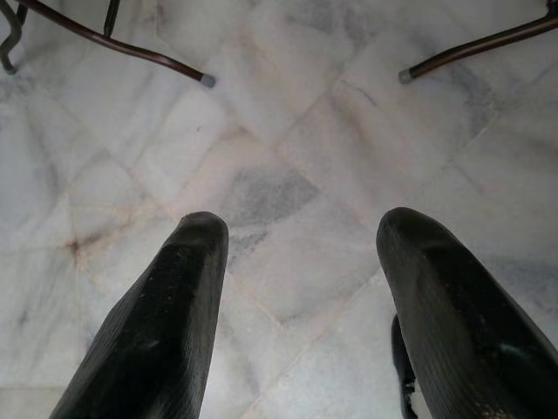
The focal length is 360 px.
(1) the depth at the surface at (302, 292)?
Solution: 672 mm
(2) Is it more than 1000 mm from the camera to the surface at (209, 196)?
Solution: No
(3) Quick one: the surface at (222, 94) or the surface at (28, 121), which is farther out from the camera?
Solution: The surface at (28, 121)
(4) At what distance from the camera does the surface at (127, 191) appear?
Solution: 819 mm
